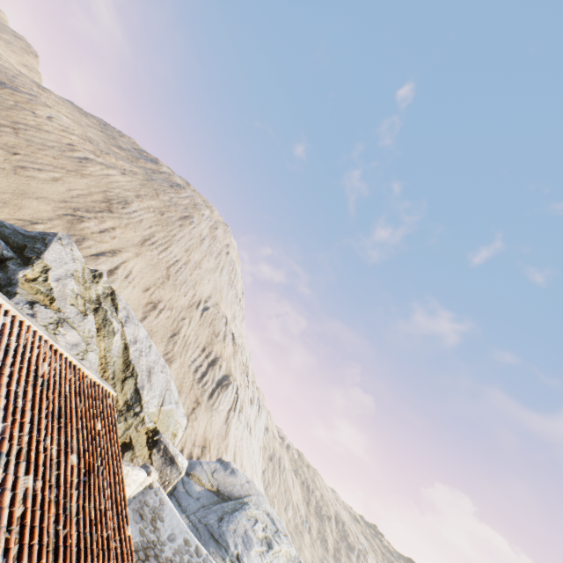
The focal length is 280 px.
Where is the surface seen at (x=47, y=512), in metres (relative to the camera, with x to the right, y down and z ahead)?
(-3.72, 3.68, 4.48)

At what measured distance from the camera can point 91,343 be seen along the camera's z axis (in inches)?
523

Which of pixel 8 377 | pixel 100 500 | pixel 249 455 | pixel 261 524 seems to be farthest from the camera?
pixel 249 455

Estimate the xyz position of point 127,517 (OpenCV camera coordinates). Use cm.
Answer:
(-351, 540, 643)

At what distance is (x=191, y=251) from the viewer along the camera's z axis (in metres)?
57.7

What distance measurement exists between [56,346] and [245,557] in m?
12.7

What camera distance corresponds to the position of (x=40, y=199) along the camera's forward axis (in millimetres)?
31719

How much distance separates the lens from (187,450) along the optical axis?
3002cm

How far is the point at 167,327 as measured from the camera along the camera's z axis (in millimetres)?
39781

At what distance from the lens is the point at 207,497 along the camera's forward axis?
50.6 feet

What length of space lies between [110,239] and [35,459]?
38.6m

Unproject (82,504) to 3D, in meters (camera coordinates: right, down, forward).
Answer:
(-3.74, 4.18, 5.28)

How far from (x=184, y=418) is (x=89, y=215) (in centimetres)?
3107

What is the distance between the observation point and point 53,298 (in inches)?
499

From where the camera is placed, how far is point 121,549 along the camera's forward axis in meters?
5.78

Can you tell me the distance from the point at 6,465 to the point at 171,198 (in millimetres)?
64811

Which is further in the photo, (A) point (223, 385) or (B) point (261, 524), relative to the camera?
(A) point (223, 385)

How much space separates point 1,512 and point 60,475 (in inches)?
52.8

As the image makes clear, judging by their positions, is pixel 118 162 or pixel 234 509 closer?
pixel 234 509

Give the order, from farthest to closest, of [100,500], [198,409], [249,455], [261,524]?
[249,455] → [198,409] → [261,524] → [100,500]

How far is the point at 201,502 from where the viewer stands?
1463 cm

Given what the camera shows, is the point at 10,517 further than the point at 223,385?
No

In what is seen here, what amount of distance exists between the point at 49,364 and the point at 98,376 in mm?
2209
